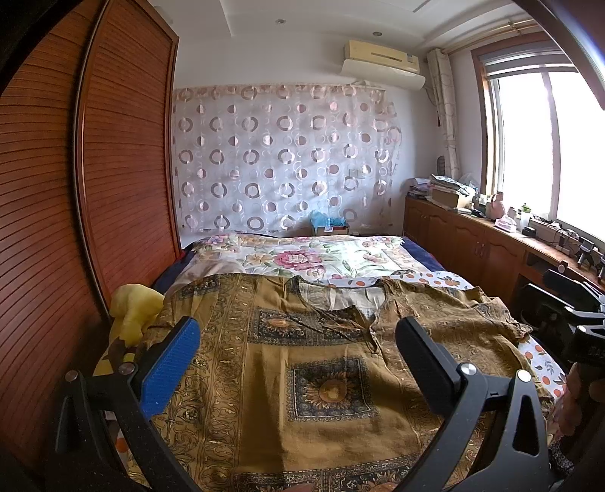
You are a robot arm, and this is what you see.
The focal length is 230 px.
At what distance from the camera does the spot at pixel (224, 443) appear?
16.8 cm

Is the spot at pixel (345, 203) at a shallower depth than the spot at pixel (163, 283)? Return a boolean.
false

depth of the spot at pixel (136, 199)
78.2 cm

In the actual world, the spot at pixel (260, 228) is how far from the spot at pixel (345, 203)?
83.2 cm

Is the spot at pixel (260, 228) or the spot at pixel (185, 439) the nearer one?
the spot at pixel (185, 439)

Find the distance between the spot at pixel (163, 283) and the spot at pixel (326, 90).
202.1 cm

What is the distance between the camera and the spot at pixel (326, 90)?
174.7 cm

